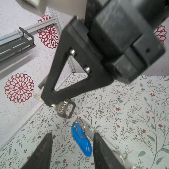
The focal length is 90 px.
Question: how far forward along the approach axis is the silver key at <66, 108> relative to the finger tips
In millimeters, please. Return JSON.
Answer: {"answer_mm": 32}

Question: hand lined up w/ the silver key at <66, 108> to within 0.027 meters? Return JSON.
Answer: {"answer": true}

